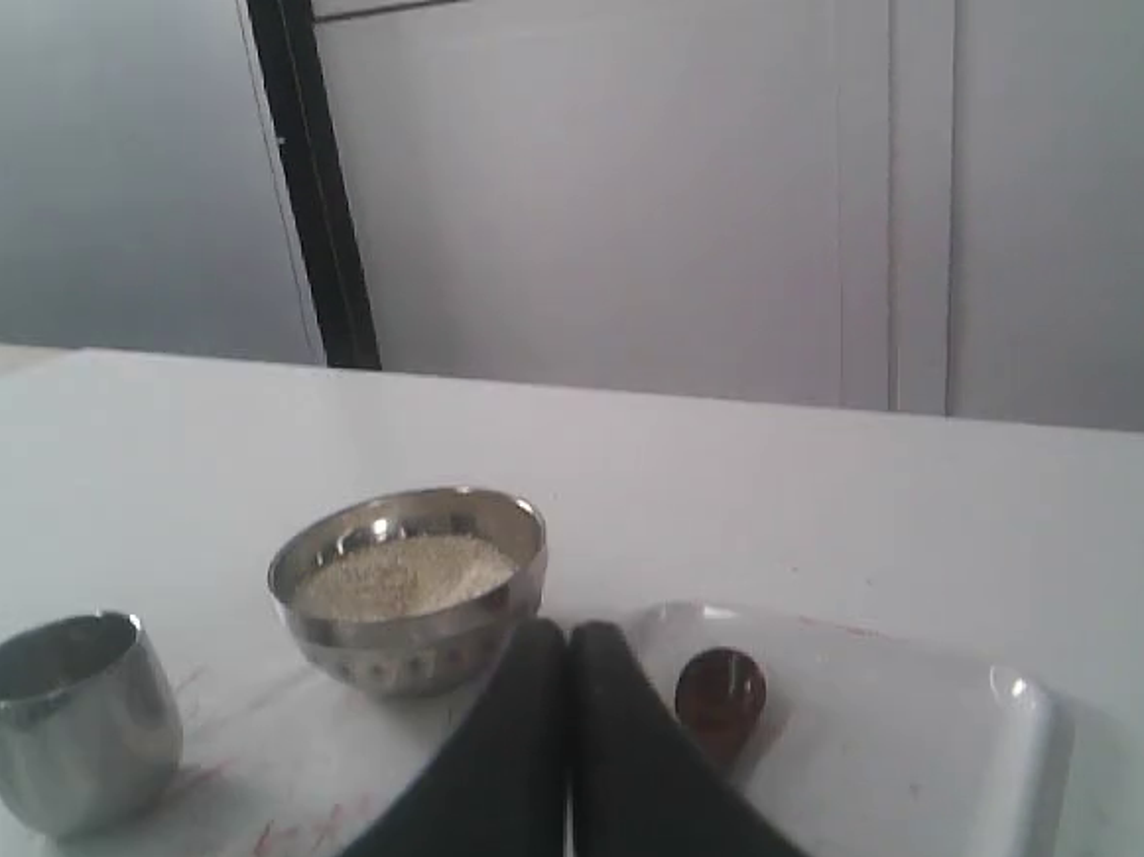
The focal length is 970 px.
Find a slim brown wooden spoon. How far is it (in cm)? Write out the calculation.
Position in the image: (717, 700)
Edges: (678, 681), (755, 725)
Size in pixels = √((755 − 678)² + (725 − 681)²) = 89 px
Actual size ≈ 3.7 cm
Distance from the camera = focal length × actual size ÷ size in pixels = 970 × 3.7 ÷ 89 = 40.3 cm
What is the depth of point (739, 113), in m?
1.154
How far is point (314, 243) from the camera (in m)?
1.542
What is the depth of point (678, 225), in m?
1.242
